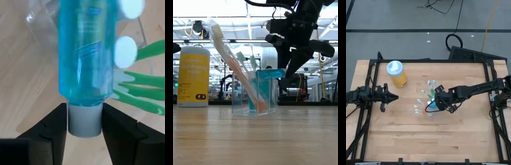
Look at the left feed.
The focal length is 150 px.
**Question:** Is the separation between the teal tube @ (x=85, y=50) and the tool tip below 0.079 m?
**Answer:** Yes.

